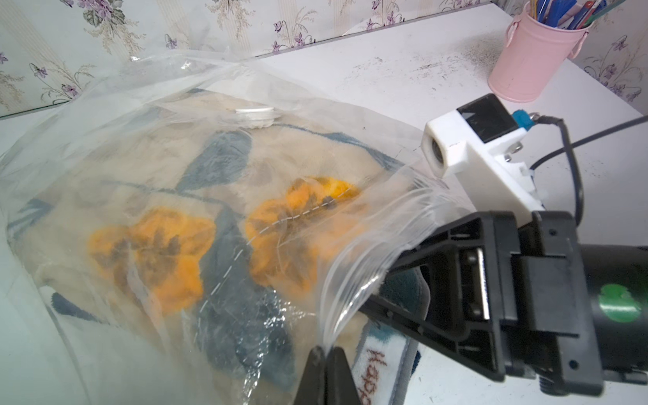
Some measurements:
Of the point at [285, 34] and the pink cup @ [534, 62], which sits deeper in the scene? point at [285, 34]
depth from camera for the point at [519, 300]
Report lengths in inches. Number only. 4.8
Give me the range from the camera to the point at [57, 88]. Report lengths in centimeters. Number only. 51.1
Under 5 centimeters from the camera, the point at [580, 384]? Nope.
